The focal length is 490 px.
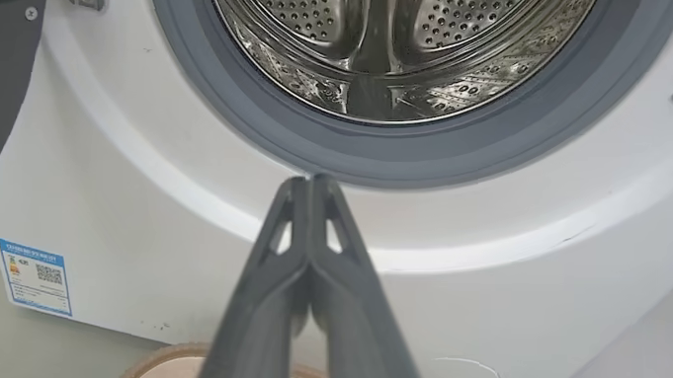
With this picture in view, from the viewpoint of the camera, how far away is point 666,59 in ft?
1.05

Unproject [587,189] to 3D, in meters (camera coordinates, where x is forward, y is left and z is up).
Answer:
(0.389, -0.197, -0.001)

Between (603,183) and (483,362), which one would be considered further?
(483,362)

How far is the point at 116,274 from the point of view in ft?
1.59

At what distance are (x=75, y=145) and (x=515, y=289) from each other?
1.287 ft

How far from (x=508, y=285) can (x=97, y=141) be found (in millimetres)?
367

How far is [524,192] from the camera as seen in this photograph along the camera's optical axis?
39.9 centimetres

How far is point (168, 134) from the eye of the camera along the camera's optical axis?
39.1 cm

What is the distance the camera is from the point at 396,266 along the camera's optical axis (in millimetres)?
442

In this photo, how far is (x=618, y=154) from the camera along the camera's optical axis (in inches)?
14.44

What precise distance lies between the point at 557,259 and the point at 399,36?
426 mm

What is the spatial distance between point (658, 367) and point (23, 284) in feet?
2.95

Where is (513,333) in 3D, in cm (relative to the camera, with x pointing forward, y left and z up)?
(48.4, -17.0, -13.9)

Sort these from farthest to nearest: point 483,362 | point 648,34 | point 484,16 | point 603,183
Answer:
point 484,16 > point 483,362 > point 603,183 > point 648,34

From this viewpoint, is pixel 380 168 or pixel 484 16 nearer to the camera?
pixel 380 168

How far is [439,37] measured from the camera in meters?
0.72

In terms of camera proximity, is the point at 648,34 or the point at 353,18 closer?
the point at 648,34

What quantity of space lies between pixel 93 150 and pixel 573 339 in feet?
1.54

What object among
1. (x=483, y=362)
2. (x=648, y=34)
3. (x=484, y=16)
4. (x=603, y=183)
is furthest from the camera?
(x=484, y=16)

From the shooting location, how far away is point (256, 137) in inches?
15.13

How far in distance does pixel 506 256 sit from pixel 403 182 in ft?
0.36

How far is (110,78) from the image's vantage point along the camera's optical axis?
14.29 inches

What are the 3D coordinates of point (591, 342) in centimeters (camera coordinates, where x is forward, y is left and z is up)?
(48.6, -24.7, -15.0)
